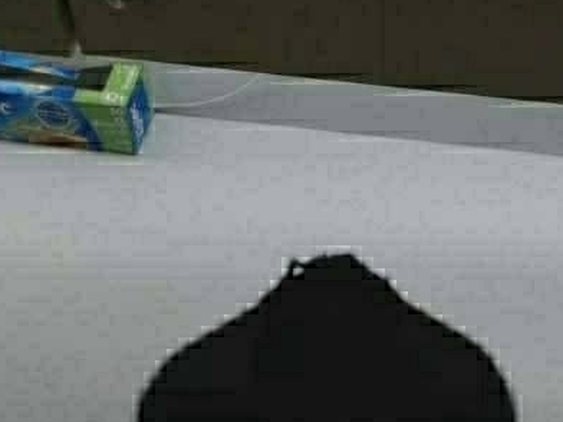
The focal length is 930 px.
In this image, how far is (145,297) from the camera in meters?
0.747

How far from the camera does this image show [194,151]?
86.9 cm

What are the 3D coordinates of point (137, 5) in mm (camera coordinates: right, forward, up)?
(-71, 468, 103)

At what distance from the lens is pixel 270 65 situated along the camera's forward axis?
18.73 inches

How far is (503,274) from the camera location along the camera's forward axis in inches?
29.25

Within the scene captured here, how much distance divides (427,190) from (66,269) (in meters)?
0.315

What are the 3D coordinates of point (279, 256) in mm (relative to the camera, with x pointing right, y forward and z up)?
(-2, 769, -37)

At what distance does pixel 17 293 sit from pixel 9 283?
14 millimetres

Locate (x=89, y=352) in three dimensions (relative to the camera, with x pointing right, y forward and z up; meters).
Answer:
(-0.145, 0.713, -0.108)

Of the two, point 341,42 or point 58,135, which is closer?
point 341,42

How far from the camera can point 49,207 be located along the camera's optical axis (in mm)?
828

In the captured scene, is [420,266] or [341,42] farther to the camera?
[420,266]

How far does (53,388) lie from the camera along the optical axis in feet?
2.267

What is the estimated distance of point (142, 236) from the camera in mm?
796

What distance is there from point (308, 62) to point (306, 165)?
1.231 ft

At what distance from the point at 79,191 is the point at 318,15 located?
1.455 feet

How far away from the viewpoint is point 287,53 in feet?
1.541

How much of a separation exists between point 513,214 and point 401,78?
0.362m

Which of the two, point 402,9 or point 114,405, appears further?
point 114,405

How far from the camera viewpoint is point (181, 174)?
84.9 centimetres

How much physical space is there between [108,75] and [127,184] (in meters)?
0.102
